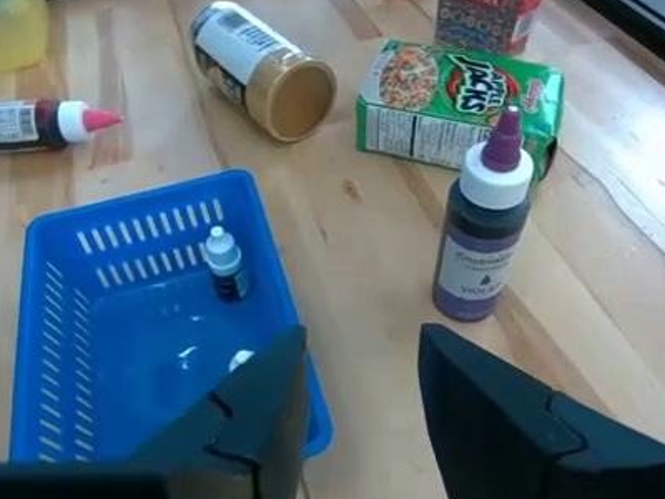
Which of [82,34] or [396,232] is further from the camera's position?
[82,34]

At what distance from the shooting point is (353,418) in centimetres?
25.2

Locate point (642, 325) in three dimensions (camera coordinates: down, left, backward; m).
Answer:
(0.039, -0.159, -0.277)

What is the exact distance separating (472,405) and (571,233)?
26.9 centimetres

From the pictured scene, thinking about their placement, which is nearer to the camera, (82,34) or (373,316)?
(373,316)

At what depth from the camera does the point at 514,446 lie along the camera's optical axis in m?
0.066

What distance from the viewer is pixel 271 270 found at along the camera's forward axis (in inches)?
9.40

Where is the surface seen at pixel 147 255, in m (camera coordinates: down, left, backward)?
(0.003, 0.100, -0.289)

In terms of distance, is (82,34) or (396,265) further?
(82,34)

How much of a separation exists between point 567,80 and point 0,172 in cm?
41.9

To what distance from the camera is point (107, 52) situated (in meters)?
0.471

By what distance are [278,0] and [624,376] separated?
0.438 metres

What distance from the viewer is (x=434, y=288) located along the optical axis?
0.283 m

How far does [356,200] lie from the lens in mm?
343

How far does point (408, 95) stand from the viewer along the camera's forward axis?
1.118 feet

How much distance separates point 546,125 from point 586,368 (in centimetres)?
14.3

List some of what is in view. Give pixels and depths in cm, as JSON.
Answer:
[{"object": "tray", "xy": [135, 356], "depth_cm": 27.4}]

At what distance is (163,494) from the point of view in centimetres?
3.4
